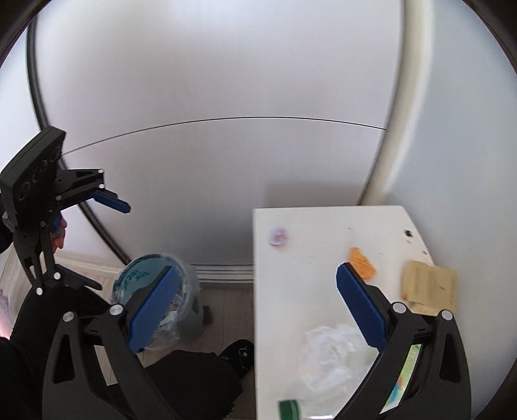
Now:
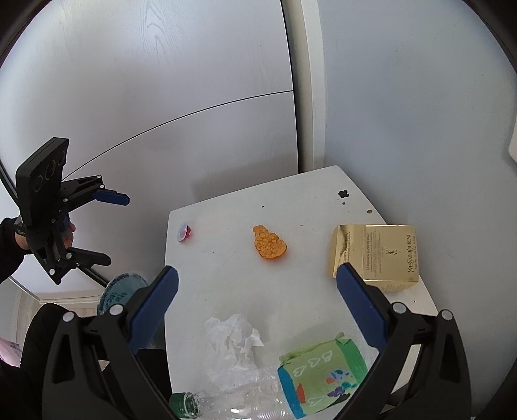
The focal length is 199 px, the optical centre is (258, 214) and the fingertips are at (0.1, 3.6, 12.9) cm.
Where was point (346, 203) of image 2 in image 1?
[410, 242]
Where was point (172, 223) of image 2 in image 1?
[260, 223]
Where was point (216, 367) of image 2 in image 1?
[316, 373]
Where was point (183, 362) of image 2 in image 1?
[277, 368]
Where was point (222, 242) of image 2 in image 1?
[317, 255]
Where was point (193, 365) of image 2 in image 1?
[287, 371]
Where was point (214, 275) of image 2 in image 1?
[311, 285]
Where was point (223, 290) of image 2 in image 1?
[320, 301]
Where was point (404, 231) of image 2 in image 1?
[451, 274]
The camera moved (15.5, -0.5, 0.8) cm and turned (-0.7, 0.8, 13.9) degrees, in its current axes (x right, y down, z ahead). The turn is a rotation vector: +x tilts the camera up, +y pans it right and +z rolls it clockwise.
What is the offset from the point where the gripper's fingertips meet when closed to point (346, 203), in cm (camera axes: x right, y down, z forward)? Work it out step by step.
Match in image 1: (410, 242)
Lens distortion: too large to triangulate
Estimated depth ≈ 29.6 cm
Right of the camera ≈ 14.2 cm
Down from the camera ≈ -1.7 cm
From the fingertips = (right, down, depth) − fingertips = (14.2, -1.7, 29.6) − (0.1, 3.6, 12.9) = (14.1, -5.3, 16.7) cm
If I closed now, would that point be between the fingertips? no
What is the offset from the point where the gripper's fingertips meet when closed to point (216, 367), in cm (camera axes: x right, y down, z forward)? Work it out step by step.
Match in image 1: (316, 373)
Lens distortion: too large to triangulate
Estimated depth ≈ 17.1 cm
Right of the camera ≈ -4.7 cm
Down from the camera ≈ 17.3 cm
From the fingertips = (right, down, depth) − fingertips = (-4.7, 17.3, 17.1) − (0.1, 3.6, 12.9) = (-4.8, 13.7, 4.2) cm
If I closed now, would that point be between the fingertips? no
